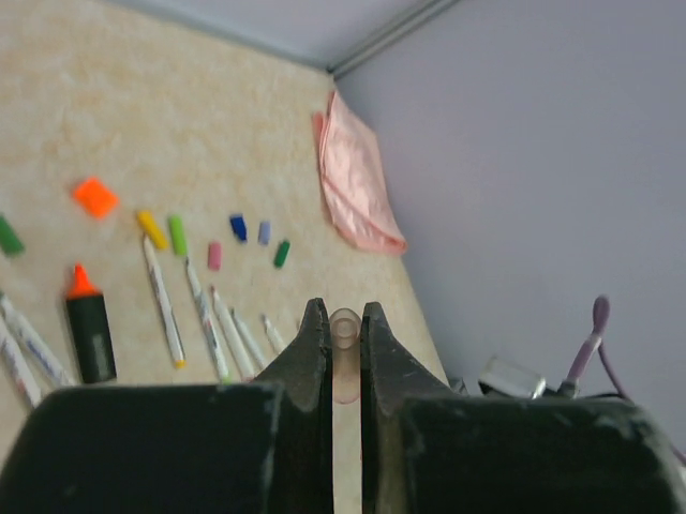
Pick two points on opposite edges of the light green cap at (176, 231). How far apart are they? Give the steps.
Actual span ≈ 4.4 cm
Edge pixels: (173, 214), (181, 255)
Span in the image = √((181 − 173)² + (255 − 214)²) = 42 px
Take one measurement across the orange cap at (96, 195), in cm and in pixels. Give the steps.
Actual span ≈ 2.8 cm
Edge pixels: (83, 209), (106, 186)
Span in the image = √((106 − 83)² + (209 − 186)²) = 33 px
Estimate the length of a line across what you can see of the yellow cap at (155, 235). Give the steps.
Actual span ≈ 4.4 cm
Edge pixels: (139, 211), (165, 249)
Span in the image = √((165 − 139)² + (249 − 211)²) = 46 px
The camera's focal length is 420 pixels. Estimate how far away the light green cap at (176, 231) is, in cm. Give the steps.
Depth = focal length × actual span / span in the image = 420 × 4.4 / 42 = 44.0 cm
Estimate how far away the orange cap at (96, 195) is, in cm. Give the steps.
Depth = focal length × actual span / span in the image = 420 × 2.8 / 33 = 35.6 cm
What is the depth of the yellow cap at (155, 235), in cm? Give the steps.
Depth = focal length × actual span / span in the image = 420 × 4.4 / 46 = 40.2 cm
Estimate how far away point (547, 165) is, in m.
0.757
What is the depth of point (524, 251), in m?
0.805
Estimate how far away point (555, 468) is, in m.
0.031
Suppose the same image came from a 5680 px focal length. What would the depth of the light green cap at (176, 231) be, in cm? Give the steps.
Depth = focal length × actual span / span in the image = 5680 × 4.4 / 42 = 595.0 cm
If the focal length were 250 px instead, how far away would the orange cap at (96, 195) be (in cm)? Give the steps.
Depth = focal length × actual span / span in the image = 250 × 2.8 / 33 = 21.2 cm
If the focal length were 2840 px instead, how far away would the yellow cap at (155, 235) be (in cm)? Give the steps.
Depth = focal length × actual span / span in the image = 2840 × 4.4 / 46 = 271.7 cm
